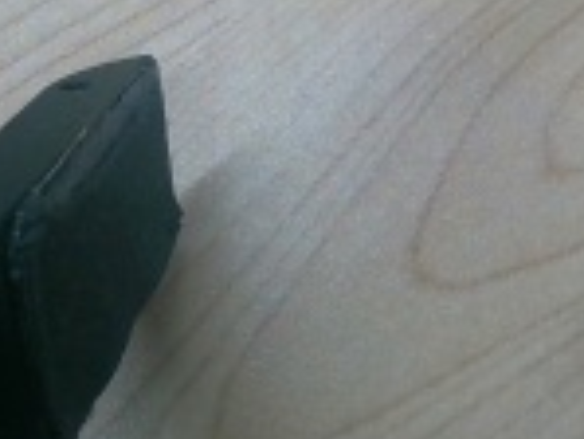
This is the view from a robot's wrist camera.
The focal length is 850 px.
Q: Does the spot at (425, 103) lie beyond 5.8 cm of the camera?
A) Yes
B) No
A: A) Yes
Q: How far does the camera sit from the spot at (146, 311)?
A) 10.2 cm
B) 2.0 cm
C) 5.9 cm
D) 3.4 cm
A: A) 10.2 cm
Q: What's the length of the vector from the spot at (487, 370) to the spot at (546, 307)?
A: 1.0 cm.
